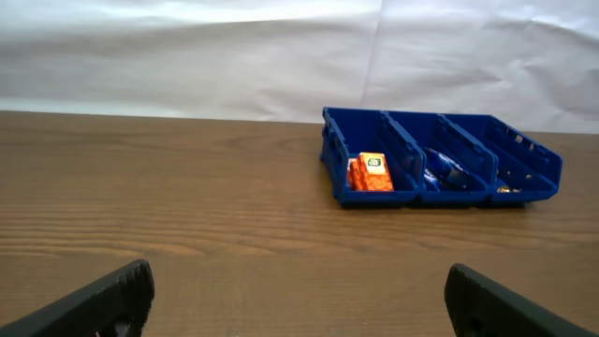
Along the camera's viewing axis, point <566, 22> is 563 millimetres out.
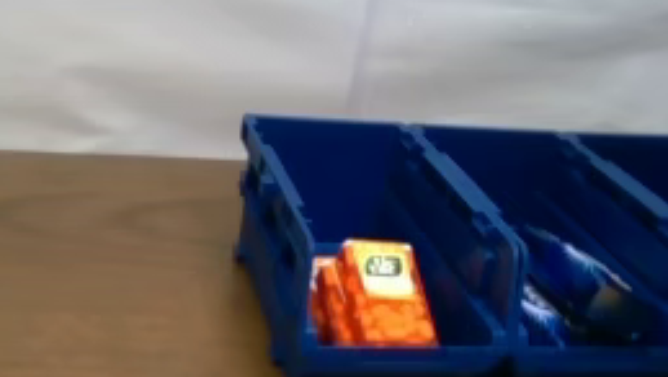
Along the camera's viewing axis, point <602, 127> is 700 millimetres out.
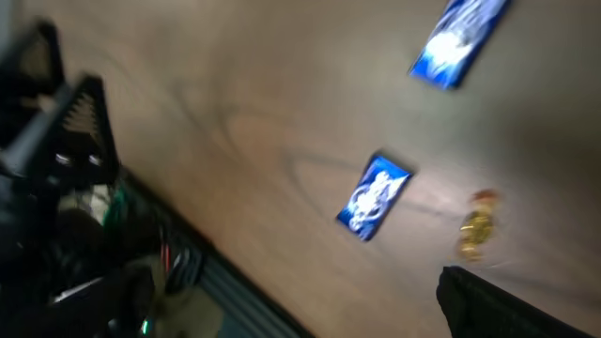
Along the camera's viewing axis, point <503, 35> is 229 millimetres out.
